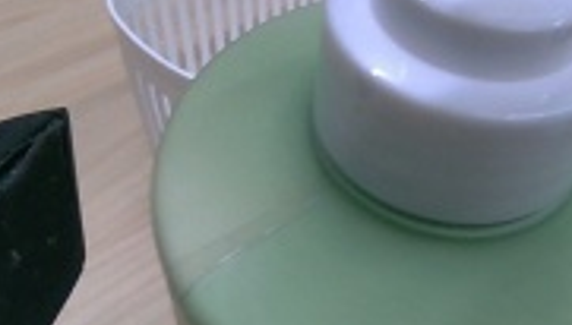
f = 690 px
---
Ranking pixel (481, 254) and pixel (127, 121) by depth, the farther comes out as pixel (127, 121).
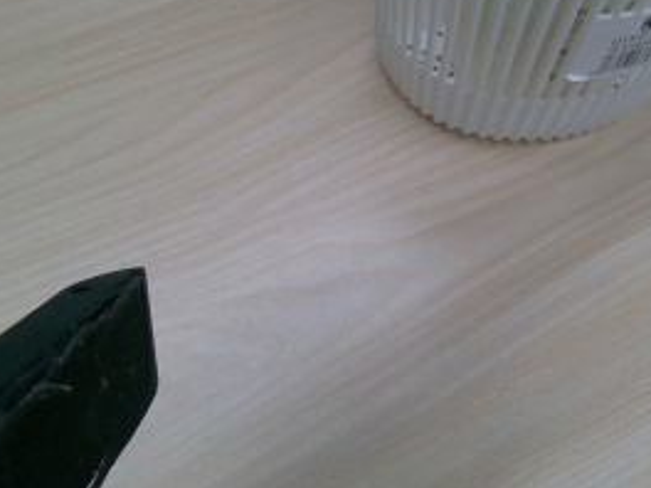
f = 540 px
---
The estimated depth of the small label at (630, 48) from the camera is 19.6 cm.
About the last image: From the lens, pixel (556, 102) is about 22.0 cm away.
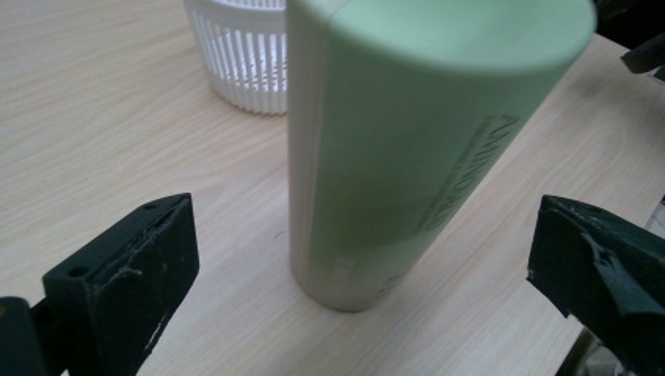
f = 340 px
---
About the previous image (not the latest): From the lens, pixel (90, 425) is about 7.3 cm away.
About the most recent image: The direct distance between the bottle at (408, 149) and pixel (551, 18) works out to 4.2 cm.
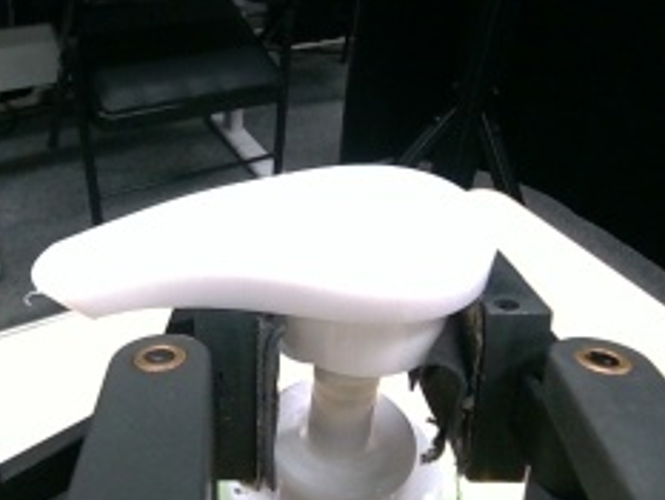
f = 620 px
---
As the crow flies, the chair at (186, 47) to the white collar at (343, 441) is 123.2 cm.
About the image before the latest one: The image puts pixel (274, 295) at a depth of 21.6 cm.
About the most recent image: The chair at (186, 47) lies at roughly 122.1 cm from the camera.
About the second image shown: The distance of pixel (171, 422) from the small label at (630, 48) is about 21.9 cm.
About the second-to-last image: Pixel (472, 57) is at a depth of 6.7 cm.
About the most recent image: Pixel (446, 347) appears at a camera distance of 9.2 cm.
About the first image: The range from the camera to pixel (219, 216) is 9.2 cm.
